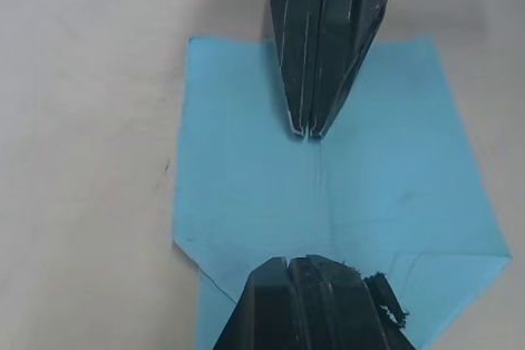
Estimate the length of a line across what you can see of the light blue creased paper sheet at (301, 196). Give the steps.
Physical span ≈ 7.9 cm
Edges: (174, 215), (478, 172)
Span in pixels = √((478 - 174)² + (215 - 172)²) = 307 px
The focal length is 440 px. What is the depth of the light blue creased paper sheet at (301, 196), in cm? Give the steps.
Depth = focal length · physical span / span in pixels = 440 · 7.9 / 307 = 11.3 cm
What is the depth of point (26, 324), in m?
0.10
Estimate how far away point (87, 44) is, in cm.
14.4
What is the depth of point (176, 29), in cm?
14.4
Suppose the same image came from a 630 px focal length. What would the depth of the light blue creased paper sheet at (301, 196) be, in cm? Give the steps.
Depth = focal length · physical span / span in pixels = 630 · 7.9 / 307 = 16.2 cm
